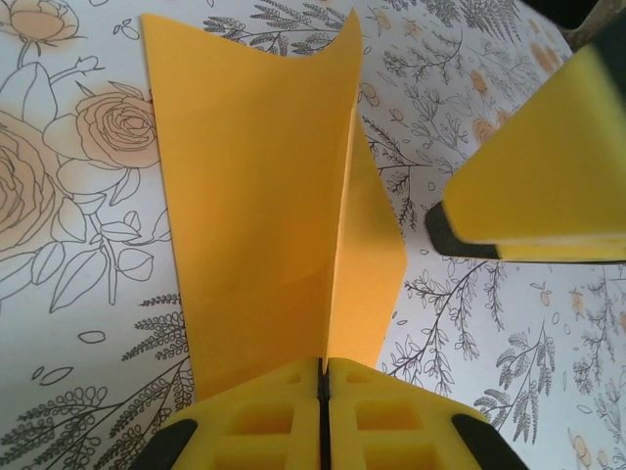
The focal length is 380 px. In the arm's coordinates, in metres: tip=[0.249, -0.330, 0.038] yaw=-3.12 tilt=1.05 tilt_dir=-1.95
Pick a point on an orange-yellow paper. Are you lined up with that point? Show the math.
Orange-yellow paper: pixel (290, 249)
Going straight down, the gripper lands at: (279, 384)
Error right in the image ≈ 0.001 m
Error up in the image ≈ 0.043 m
Image right, in the arm's axes = (cos(yaw), sin(yaw)) = (cos(-3.12), sin(-3.12)) = (-1.000, -0.022)
Image up, in the arm's axes = (-sin(yaw), cos(yaw)) = (0.022, -1.000)
Move = error right × image right + error up × image up = 0.001 × (-1.000, -0.022) + 0.043 × (0.022, -1.000) = (0.000, -0.043) m
New position = tip + move = (0.249, -0.330) + (0.000, -0.043) = (0.249, -0.373) m
Distance to move = √(0.000² + (-0.043)²) = 0.043 m
Lined up (within 0.02 m)? 0.043 ≥ 0.02, so no
